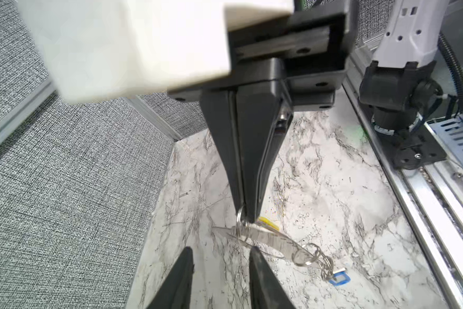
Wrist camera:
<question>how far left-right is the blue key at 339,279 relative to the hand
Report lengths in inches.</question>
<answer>right: 8.3</answer>
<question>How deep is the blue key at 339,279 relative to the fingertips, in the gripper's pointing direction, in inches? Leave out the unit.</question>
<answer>4.6</answer>
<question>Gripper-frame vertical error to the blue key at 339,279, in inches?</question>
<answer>down: 8.9</answer>
